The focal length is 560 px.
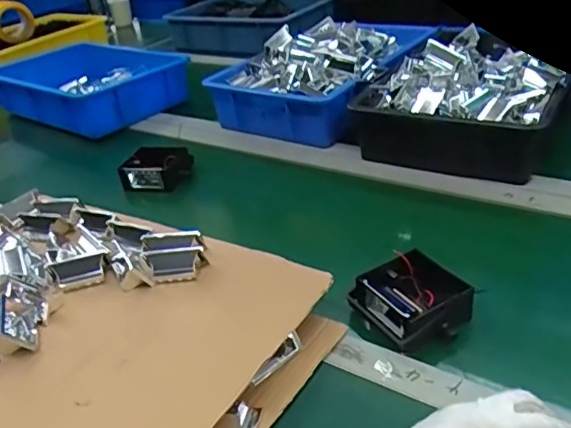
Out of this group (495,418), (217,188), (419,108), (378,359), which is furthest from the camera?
(217,188)

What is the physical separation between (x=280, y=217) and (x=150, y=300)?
1.751 ft

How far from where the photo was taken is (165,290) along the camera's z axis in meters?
0.585

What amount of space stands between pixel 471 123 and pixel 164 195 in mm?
481

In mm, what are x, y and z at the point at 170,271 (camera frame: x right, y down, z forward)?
(-121, 60, 586)

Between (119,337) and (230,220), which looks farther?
(230,220)

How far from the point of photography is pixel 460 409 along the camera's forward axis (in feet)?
1.105

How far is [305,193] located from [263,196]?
84mm

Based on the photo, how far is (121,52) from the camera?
1.322 meters

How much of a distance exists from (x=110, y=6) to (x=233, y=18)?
2.199 ft

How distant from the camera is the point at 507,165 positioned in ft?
2.419

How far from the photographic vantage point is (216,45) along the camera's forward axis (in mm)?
1491

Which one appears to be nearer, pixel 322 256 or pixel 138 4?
pixel 322 256

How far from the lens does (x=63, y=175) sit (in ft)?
3.737

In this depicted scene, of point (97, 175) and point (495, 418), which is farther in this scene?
point (97, 175)

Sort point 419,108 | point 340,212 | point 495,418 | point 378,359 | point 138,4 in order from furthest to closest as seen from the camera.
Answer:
1. point 138,4
2. point 340,212
3. point 419,108
4. point 378,359
5. point 495,418

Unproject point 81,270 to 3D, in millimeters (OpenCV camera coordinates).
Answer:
(-218, 61, 594)

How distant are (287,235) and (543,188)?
1.677ft

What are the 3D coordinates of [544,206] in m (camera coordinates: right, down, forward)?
(0.325, -0.009, 0.699)

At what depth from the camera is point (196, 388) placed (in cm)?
55.6

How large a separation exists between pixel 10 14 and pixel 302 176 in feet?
3.741

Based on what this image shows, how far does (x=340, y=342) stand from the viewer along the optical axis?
53.8 cm

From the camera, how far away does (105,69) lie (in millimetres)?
1321
